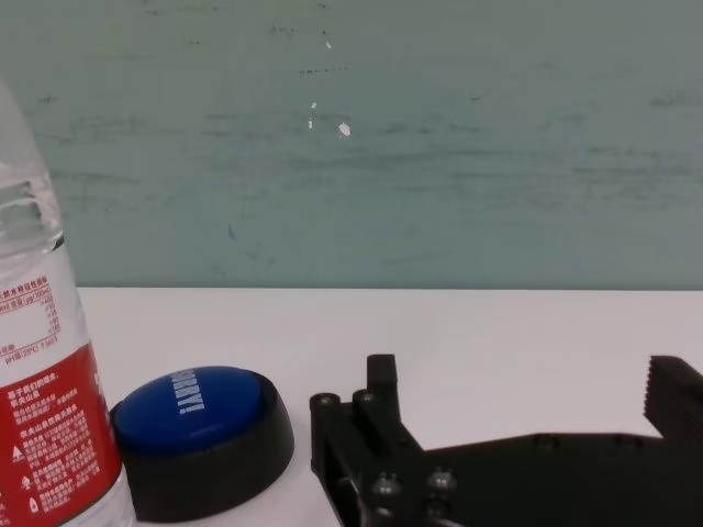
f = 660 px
Operator: Please tell me the depth of the button located at (196, 436) as seen from the camera. Answer in cm. Round it. Digits only.
Robot: 27
Operator: is the bottle located at (49, 417) further away than 10 centimeters from cam
Robot: Yes.
Operator: Quick one: pixel (187, 426) or pixel (102, 26), which is farther out from the camera?
Robot: pixel (102, 26)
Operator: Quick one: depth of pixel (291, 351)? Answer in cm. Round it. Digits only.
Robot: 43
